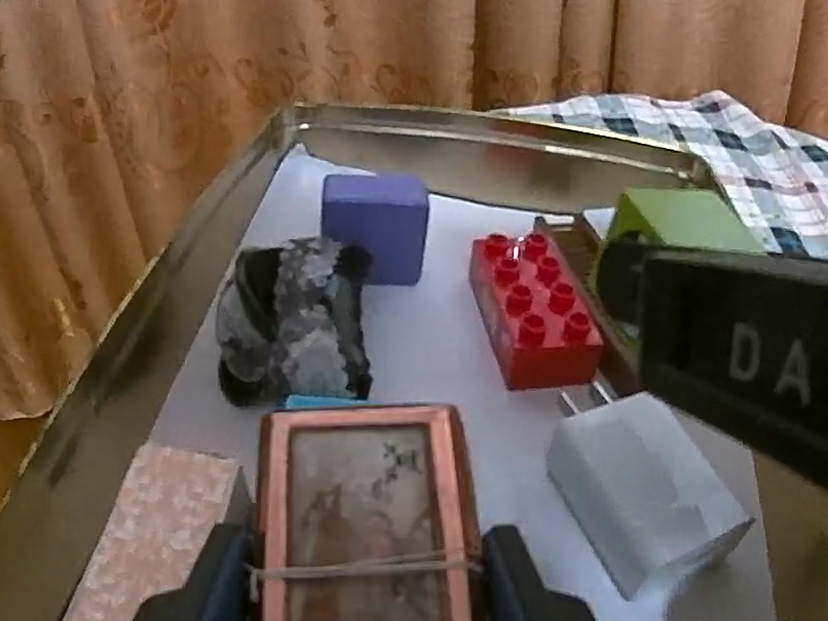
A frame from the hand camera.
If the right half of the photo were blacked out, could you still see the part of the gold metal tray near column 136, row 338?
Yes
Someone sees this photo reflected in a mirror. Which half, left or right, should they look at to find the white charger near column 645, row 502?
Left
